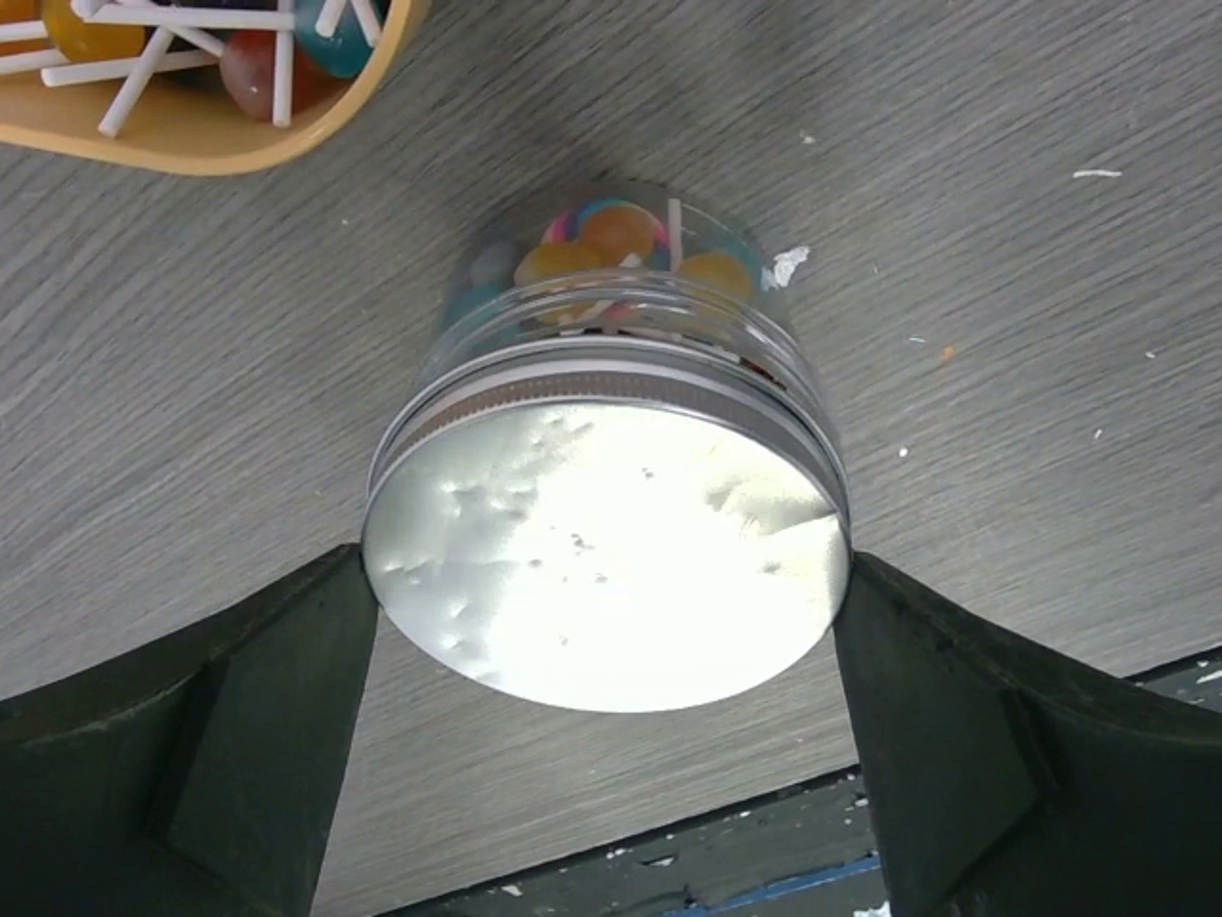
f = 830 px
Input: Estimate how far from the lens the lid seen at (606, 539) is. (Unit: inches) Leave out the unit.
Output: 5.2
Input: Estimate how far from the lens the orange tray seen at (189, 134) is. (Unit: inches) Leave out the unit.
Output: 5.1
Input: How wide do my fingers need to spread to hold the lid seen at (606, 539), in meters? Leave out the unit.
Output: 0.076
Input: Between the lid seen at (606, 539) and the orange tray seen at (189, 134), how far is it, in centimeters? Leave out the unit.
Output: 9.3
